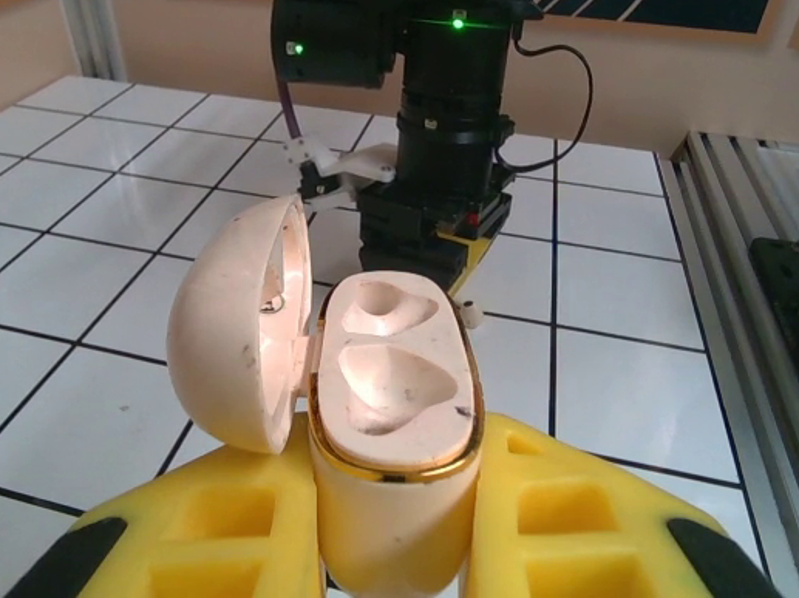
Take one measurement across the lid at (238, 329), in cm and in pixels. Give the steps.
Real span ≈ 3.2 cm
Edges: (230, 443), (247, 211)
Apparent span = √((247 − 230)² + (443 − 211)²) = 233 px
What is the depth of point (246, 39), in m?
0.745
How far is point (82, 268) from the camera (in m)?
0.454
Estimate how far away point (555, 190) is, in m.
0.563
